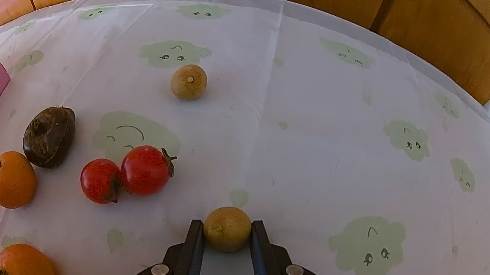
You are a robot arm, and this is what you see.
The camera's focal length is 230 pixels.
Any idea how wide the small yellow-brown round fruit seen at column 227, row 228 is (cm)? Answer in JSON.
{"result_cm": 2.4}
